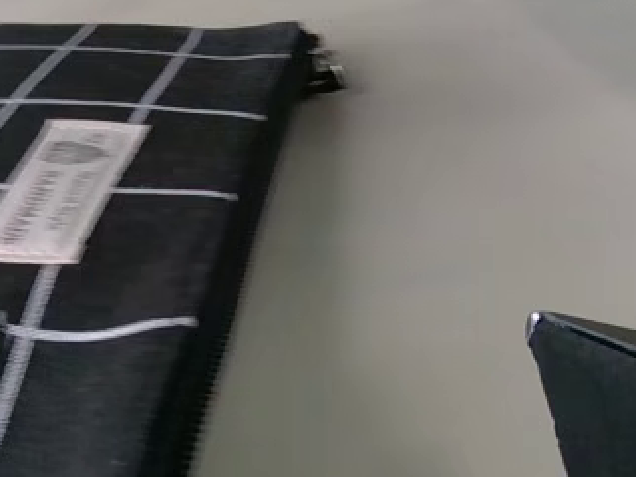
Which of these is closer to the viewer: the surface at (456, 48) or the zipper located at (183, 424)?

The zipper located at (183, 424).

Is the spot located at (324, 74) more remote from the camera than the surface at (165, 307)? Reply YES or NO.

YES.

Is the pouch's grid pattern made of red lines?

No, the lines on the pouch are white or light grey.

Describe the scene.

A dark fabric pouch with a light grid pattern and a pale printed label lies on a plain greyish surface at the left. A zipper runs along its right edge. A dark, pointed gripper tip comes in from the right, with bare surface between it and the pouch.

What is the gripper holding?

The visible gripper tip isn't holding or touching anything.

